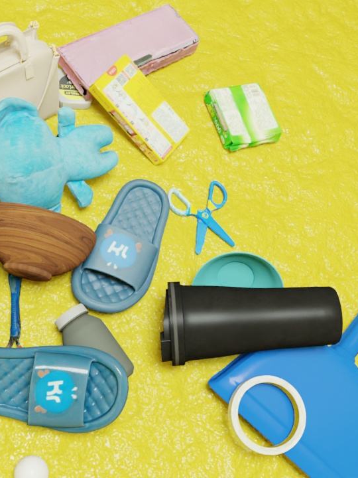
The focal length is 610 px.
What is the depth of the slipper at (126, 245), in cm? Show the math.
Edges: (158, 185), (91, 309)
Real size across the view ≈ 19.3 cm
Size in pixels = √((158 − 91)² + (309 − 185)²) = 141 px
Distance = focal length × real size / size in pixels = 610 × 19.3 / 141 = 83.5 cm
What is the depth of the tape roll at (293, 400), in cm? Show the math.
Edges: (266, 374), (266, 455)
Real size across the view ≈ 10.0 cm
Size in pixels = 455 − 374 = 81 px
Distance = focal length × real size / size in pixels = 610 × 10.0 / 81 = 75.3 cm
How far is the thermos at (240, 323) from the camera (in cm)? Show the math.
Edges: (162, 323), (342, 323)
Real size across the view ≈ 22.6 cm
Size in pixels = 342 − 162 = 180 px
Distance = focal length × real size / size in pixels = 610 × 22.6 / 180 = 76.6 cm
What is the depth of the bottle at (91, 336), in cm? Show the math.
Edges: (61, 314), (131, 374)
Real size across the view ≈ 11.5 cm
Size in pixels = √((131 − 61)² + (374 − 314)²) = 92 px
Distance = focal length × real size / size in pixels = 610 × 11.5 / 92 = 76.2 cm
